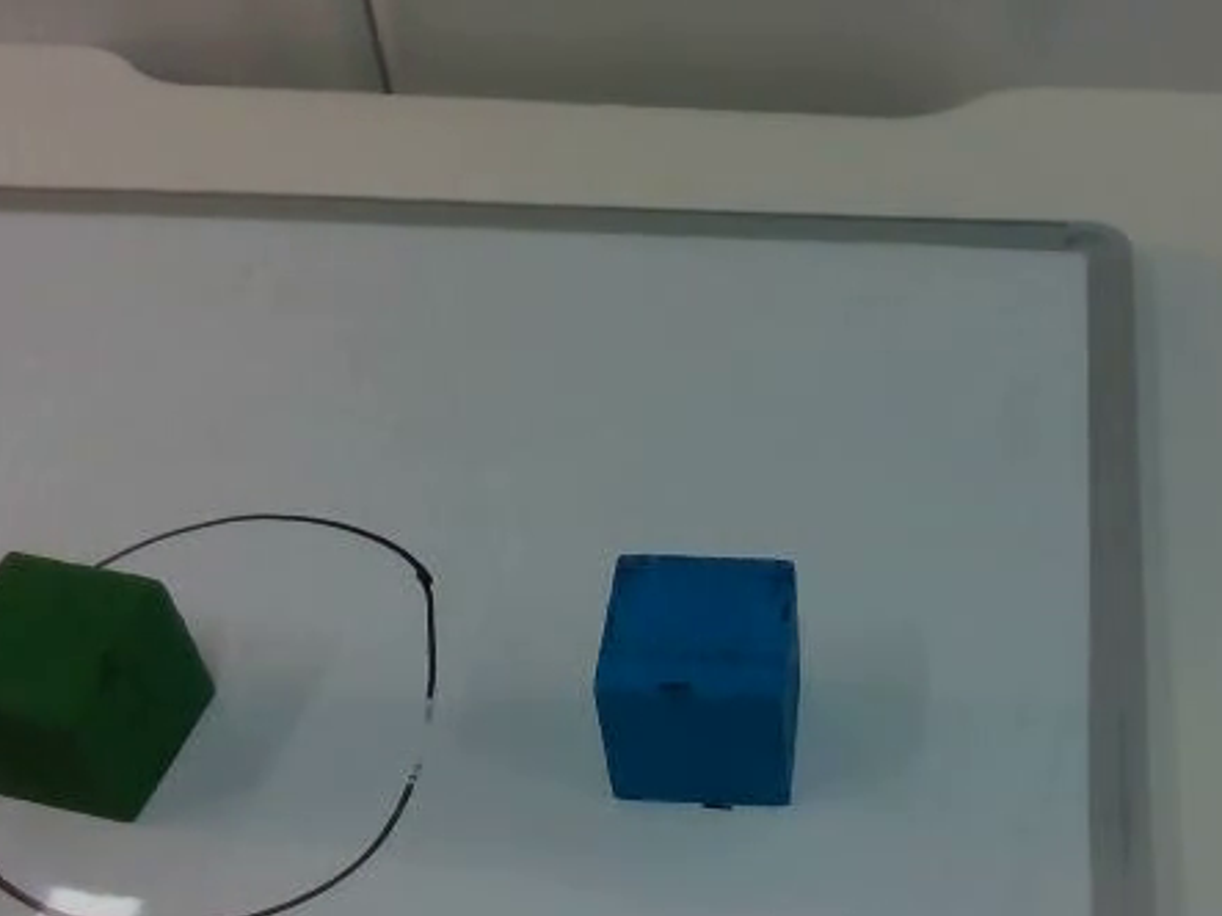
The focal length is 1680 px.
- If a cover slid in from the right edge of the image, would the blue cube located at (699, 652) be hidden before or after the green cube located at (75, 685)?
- before
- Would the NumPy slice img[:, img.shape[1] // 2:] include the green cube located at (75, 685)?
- no
